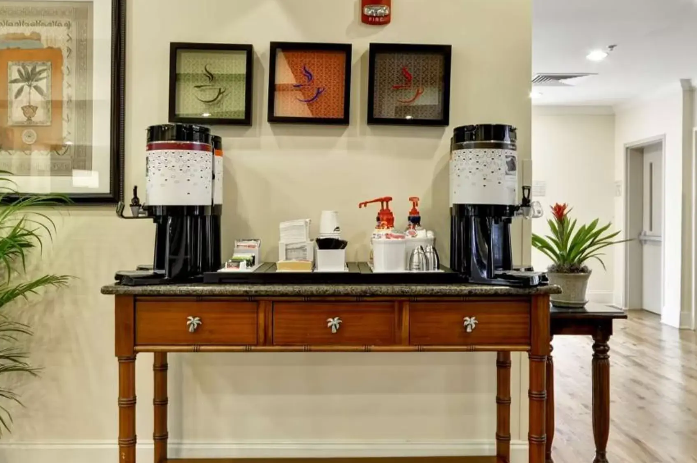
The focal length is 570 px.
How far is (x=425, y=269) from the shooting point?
1.98 m

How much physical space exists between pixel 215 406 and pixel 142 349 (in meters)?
0.62

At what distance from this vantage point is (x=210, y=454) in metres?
2.28

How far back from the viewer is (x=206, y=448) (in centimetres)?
228

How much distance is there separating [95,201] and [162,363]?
2.29 ft

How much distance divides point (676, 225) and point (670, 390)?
2.56 m

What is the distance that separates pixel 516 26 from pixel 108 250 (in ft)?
6.17

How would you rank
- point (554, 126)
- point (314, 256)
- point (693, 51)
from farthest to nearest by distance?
point (554, 126)
point (693, 51)
point (314, 256)

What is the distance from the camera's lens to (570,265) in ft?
8.06

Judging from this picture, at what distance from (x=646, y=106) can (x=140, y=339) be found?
243 inches

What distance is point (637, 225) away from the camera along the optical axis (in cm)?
663

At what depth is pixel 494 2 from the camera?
2.29m

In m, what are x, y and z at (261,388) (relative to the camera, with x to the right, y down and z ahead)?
(-0.35, 0.63, 2.30)

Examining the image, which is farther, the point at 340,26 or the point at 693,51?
the point at 693,51

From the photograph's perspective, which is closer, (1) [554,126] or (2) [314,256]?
(2) [314,256]

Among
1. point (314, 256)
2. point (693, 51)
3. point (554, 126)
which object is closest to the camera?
point (314, 256)

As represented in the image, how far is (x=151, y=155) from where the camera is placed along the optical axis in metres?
1.92

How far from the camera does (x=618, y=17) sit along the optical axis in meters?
3.85

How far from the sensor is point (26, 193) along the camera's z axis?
2229 millimetres

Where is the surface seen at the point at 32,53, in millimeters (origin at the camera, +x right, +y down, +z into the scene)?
(-1272, -717, 2217)

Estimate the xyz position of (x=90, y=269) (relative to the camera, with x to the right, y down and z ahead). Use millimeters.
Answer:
(-1038, 149, 2257)

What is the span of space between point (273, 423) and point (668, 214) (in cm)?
503

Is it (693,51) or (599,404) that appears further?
(693,51)
